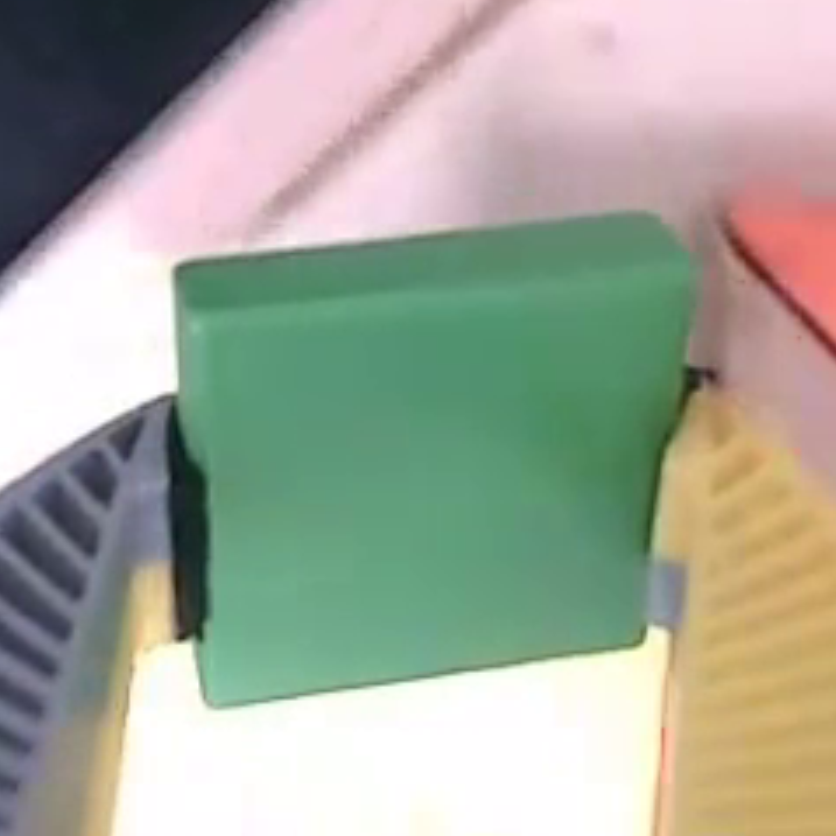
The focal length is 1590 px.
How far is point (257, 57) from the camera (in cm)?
13.1
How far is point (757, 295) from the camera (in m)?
0.135
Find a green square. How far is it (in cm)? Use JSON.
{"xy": [431, 508], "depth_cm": 12.0}
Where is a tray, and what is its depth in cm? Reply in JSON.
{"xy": [288, 138], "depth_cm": 13.3}
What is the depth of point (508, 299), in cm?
11.3
